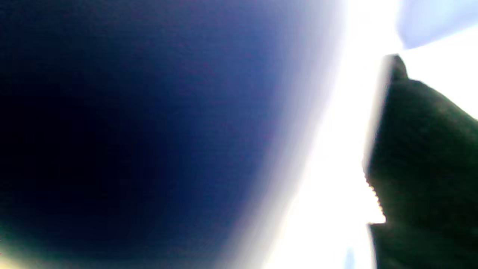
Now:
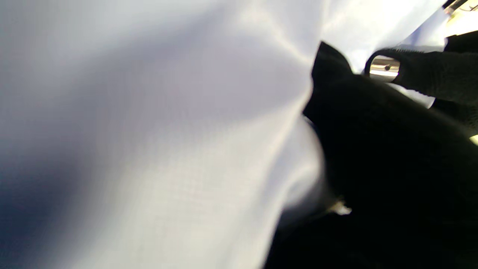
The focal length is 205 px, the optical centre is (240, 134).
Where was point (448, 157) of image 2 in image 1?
moved
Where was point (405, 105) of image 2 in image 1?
moved
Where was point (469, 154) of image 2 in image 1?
moved
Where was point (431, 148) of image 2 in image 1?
moved
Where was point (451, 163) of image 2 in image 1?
moved
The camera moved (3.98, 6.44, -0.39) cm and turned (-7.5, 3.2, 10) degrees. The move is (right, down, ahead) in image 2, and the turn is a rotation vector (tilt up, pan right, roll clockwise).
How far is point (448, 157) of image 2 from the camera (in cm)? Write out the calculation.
In image 1: it moved, so can't triangulate
Estimated depth: about 5.0 cm
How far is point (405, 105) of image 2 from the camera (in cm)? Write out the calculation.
In image 1: it moved, so can't triangulate
Estimated depth: about 6.0 cm
